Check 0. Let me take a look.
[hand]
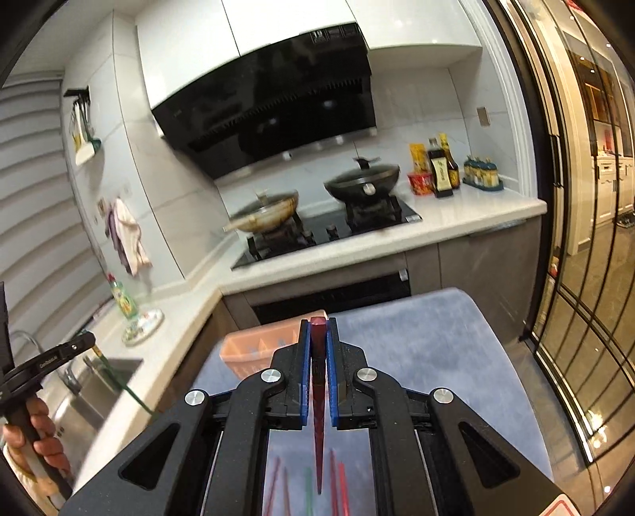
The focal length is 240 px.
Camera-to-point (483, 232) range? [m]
roughly 0.714 metres
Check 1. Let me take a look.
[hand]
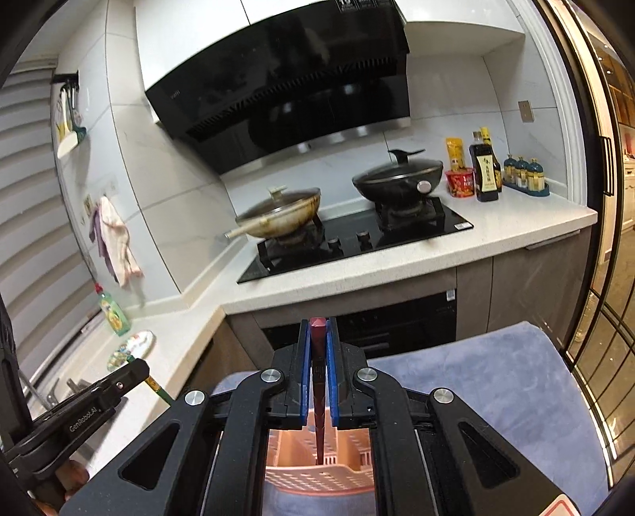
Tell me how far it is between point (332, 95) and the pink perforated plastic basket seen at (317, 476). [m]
roughly 1.038 metres
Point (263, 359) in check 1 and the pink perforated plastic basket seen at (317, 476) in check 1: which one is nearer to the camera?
the pink perforated plastic basket seen at (317, 476) in check 1
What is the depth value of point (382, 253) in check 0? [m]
roughly 0.770 metres
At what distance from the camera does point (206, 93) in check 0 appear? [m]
roughly 0.717 metres
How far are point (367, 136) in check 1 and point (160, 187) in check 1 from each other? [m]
roughly 0.858 metres
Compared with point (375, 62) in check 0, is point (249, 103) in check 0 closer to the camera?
yes
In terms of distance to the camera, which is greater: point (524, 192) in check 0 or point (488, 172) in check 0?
point (488, 172) in check 0
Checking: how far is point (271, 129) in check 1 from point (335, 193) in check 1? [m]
roughly 0.413 metres
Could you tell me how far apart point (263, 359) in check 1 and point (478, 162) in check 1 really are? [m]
roughly 1.046 metres
